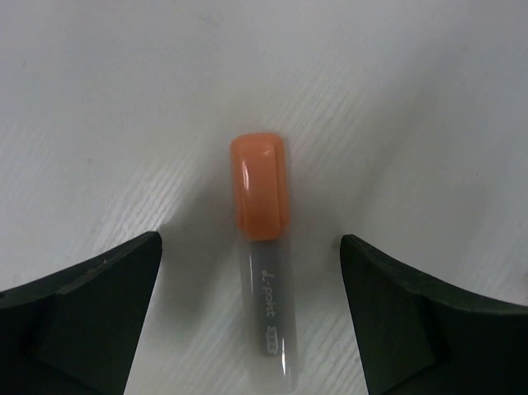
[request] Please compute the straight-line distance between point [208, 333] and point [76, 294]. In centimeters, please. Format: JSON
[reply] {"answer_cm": 8.2}
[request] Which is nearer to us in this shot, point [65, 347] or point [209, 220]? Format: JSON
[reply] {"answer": "point [65, 347]"}
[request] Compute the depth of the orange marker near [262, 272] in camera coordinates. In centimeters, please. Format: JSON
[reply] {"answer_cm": 14.4}
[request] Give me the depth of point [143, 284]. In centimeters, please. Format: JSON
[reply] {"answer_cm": 12.8}
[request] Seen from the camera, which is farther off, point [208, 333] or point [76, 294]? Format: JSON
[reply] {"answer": "point [208, 333]"}
